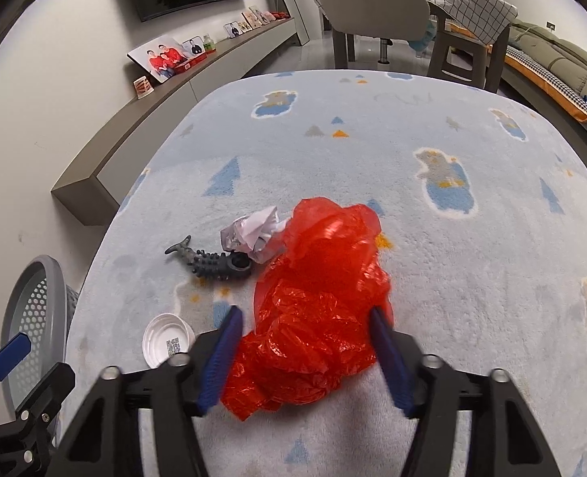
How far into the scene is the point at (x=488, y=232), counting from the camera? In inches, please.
around 6.0 in
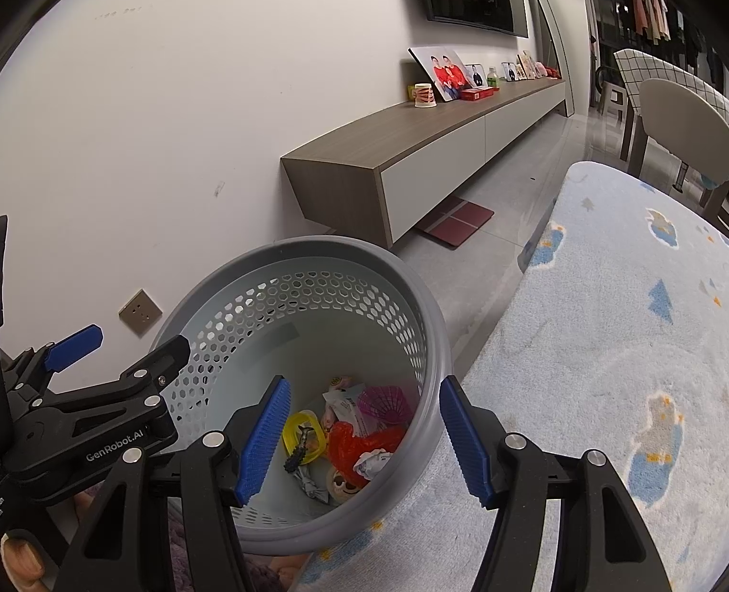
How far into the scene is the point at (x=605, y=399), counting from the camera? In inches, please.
around 5.4 in
